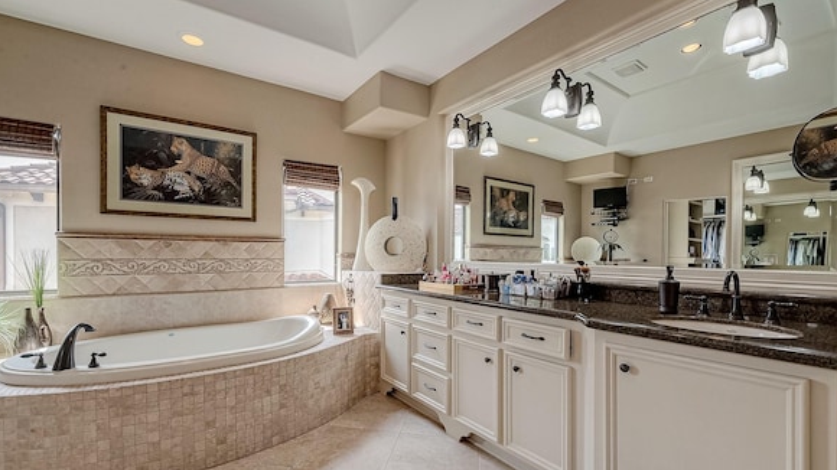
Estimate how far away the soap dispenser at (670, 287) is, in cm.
158.2
